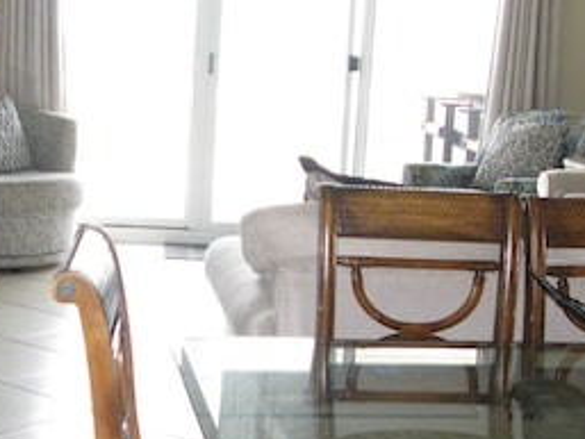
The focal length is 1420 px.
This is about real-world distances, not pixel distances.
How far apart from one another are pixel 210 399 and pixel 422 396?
421 mm

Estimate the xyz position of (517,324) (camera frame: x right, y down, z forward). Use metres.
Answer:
(0.60, 0.28, 3.78)

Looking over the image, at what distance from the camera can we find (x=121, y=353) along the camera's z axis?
2.36m

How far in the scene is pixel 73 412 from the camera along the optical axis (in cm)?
471

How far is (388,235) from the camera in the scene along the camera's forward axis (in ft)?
10.8

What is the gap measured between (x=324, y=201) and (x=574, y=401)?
795 millimetres

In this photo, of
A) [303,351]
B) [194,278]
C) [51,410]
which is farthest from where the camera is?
[194,278]

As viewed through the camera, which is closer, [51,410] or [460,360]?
[460,360]

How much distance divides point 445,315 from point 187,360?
1099 millimetres

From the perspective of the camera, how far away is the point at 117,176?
8258mm

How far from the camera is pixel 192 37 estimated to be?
820cm

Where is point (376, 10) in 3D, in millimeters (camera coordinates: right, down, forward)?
(486, -1208, 8339)

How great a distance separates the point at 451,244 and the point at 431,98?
4928 millimetres

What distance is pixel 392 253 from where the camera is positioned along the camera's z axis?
3.59 m

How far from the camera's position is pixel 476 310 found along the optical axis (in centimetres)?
369

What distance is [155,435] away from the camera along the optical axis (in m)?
4.52

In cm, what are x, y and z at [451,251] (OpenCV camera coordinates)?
(41, 8, 368)

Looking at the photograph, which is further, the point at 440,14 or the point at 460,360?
the point at 440,14

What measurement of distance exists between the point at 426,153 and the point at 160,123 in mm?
1615

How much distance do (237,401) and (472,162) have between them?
20.0 feet

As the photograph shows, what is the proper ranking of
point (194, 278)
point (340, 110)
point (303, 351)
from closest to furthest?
1. point (303, 351)
2. point (194, 278)
3. point (340, 110)

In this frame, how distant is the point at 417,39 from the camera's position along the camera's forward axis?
843cm

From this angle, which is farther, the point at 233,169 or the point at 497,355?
the point at 233,169
